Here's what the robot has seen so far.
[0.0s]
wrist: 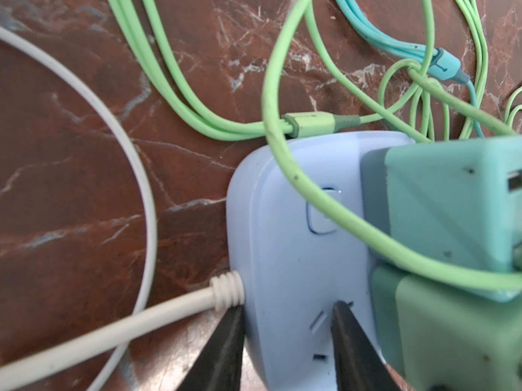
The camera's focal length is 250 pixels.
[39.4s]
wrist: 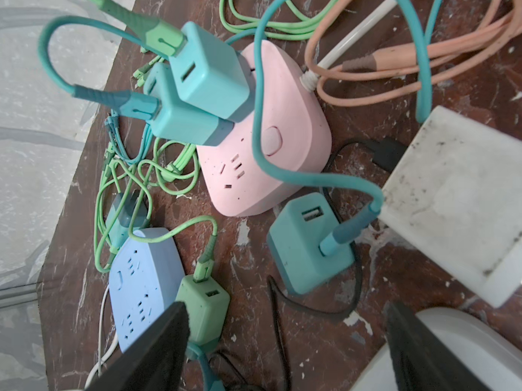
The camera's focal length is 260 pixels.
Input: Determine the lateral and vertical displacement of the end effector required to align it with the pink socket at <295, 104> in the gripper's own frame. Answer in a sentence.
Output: The offset is 0.6cm to the right and 5.4cm up.
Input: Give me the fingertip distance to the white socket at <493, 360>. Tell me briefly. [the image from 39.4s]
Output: My estimate: 7.6cm.
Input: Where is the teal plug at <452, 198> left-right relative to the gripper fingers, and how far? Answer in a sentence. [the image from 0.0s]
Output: It comes to 4.6cm to the right.
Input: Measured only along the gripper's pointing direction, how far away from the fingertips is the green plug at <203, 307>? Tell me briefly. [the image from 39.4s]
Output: 6.8cm ahead.
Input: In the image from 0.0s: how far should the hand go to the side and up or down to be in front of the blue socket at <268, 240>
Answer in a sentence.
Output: That's 0.5cm to the left and 3.2cm up.
